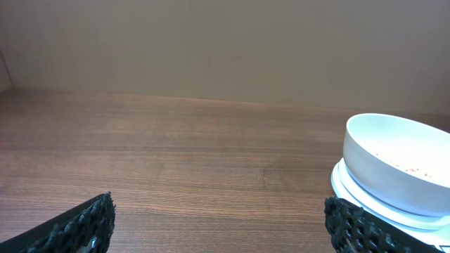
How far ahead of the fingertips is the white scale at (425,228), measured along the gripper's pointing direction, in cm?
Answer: Roughly 11.7 centimeters.
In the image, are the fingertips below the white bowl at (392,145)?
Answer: Yes.
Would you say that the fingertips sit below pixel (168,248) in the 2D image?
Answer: No.
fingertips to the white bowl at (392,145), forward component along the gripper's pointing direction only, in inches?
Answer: The white bowl at (392,145): 9.6 inches.
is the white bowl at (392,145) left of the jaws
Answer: no
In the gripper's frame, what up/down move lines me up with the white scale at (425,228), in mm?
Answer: You'd move 151 millimeters down.
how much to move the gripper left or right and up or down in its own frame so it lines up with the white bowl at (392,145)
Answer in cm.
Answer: Shift 26.9 centimeters right and 11.4 centimeters down.
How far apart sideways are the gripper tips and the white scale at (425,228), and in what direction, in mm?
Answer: It comes to 236 millimeters right.
